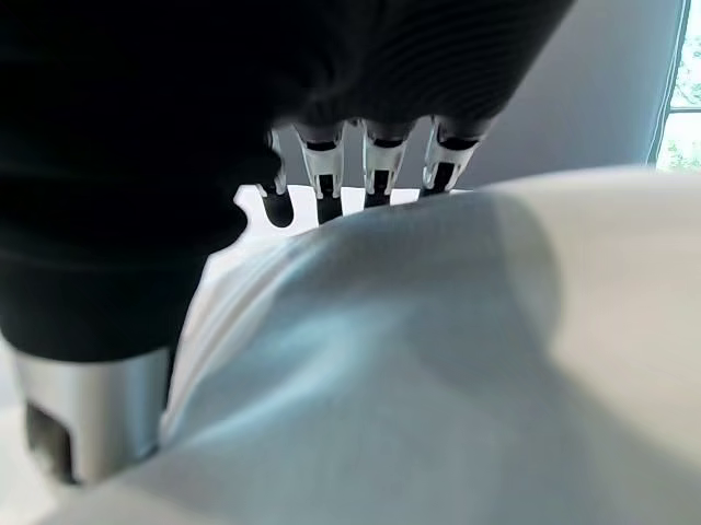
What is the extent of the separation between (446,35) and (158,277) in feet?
0.350

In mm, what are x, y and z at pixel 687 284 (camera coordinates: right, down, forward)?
(149, 2, 144)

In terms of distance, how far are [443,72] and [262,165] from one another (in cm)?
5.3

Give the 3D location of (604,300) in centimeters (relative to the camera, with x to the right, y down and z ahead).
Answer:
(11.0, 0.9, 14.1)

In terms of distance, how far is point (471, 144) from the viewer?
0.174 m

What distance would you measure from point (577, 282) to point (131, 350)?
156mm

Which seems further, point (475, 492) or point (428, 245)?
point (428, 245)

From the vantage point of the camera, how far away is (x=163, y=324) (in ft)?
0.345

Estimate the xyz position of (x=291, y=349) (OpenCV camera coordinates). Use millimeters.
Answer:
(-13, 22, 106)

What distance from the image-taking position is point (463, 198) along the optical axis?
0.145m

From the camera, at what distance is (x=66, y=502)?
0.339 feet

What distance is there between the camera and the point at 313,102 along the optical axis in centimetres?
8.7

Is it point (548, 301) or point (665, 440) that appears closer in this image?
point (665, 440)

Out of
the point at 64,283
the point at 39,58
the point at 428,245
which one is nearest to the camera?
the point at 39,58

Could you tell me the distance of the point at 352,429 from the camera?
0.282ft

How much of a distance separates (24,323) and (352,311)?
93 millimetres

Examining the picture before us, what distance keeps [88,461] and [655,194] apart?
0.755ft

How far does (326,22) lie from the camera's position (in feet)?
0.264

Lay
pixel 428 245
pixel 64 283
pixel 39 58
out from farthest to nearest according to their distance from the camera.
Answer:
pixel 428 245
pixel 64 283
pixel 39 58

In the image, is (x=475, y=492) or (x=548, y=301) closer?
(x=475, y=492)

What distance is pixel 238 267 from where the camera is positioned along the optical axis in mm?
182

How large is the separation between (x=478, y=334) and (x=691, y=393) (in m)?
0.055

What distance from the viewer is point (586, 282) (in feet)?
0.441
